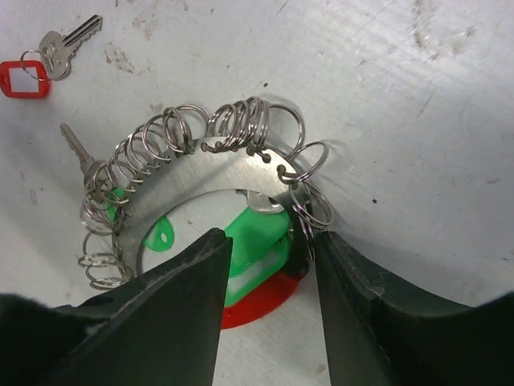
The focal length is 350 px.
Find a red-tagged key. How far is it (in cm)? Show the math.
Location: (24, 84)
Edges: (24, 60), (24, 98)
Apparent span = 98 − 60 = 38 px
True span ≈ 2.2 cm
Depth = focal length × true span ÷ apparent span = 350 × 2.2 ÷ 38 = 20.3 cm
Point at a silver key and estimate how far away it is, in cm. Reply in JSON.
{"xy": [57, 46], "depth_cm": 19.5}
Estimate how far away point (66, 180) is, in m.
0.217
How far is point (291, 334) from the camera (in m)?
0.171
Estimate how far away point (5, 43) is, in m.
0.215
